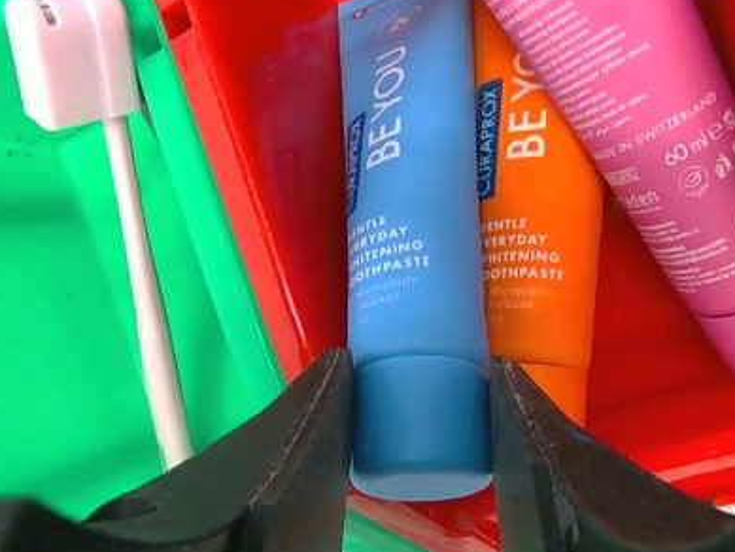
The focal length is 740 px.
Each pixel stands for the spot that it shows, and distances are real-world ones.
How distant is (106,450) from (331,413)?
0.169m

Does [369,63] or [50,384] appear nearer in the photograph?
[369,63]

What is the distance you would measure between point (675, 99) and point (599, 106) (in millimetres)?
15

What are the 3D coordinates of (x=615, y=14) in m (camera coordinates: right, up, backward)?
(0.048, 0.051, -0.141)

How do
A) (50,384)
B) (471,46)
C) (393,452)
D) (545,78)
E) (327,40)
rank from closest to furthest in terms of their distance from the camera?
(393,452)
(545,78)
(471,46)
(327,40)
(50,384)

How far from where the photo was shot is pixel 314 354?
0.511 feet

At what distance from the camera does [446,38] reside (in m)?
0.177

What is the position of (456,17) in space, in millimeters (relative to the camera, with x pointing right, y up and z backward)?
(22, 64, -183)

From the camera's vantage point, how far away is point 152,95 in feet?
0.545

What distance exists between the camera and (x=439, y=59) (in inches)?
6.76

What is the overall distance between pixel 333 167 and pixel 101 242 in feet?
0.406

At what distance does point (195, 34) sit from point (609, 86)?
86 mm

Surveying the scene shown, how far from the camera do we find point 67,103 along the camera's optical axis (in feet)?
0.532

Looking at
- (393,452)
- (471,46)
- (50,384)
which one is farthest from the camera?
(50,384)

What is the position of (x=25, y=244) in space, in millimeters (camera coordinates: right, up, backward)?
(-110, 10, -248)

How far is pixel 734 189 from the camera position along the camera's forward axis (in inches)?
5.66

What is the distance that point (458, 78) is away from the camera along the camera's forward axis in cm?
16.8

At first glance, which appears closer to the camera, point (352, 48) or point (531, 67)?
point (531, 67)

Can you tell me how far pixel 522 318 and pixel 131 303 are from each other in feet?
0.523

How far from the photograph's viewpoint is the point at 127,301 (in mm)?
272

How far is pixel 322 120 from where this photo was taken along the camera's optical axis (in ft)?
0.621

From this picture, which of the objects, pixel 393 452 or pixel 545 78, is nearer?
pixel 393 452

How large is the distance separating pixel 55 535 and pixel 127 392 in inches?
9.52
